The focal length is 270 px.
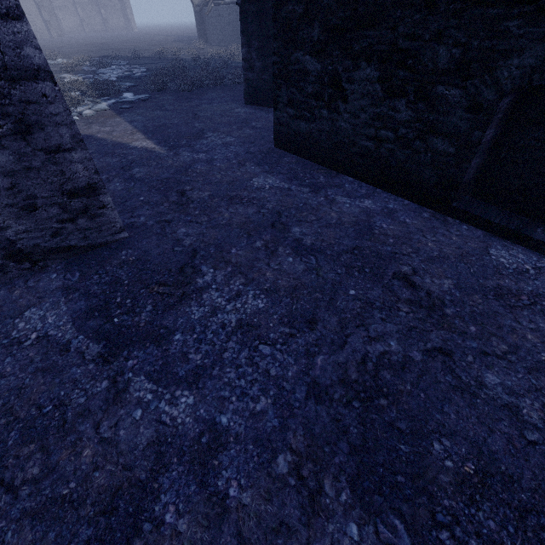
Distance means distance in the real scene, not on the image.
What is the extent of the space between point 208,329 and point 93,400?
915 mm

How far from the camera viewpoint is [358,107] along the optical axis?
12.4ft

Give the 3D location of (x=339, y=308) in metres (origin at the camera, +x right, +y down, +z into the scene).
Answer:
(0.60, 0.33, 2.46)

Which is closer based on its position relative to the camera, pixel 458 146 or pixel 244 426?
pixel 244 426

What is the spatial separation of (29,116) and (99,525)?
9.75 feet

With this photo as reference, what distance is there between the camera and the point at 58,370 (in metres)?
2.08

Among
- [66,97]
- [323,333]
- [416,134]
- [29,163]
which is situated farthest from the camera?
[66,97]

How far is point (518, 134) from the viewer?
2943 mm

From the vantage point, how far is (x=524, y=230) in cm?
302

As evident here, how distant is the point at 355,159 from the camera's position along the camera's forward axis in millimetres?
4191

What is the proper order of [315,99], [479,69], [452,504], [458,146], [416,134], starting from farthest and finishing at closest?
[315,99]
[416,134]
[458,146]
[479,69]
[452,504]

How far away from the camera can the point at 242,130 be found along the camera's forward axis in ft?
20.9

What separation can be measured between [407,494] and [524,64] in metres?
3.51

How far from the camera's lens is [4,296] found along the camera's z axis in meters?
2.65

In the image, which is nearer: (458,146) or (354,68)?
(458,146)

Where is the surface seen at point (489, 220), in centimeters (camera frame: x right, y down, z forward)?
(253, -60, 318)

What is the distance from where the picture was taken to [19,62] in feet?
6.81

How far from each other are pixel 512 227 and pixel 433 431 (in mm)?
2613

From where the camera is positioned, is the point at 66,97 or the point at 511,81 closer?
the point at 511,81

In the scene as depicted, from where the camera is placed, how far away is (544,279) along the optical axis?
2666 millimetres

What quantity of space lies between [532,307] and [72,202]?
176 inches

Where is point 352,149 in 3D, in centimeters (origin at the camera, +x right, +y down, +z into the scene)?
(122, -187, 414)

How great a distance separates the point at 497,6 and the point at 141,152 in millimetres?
5540
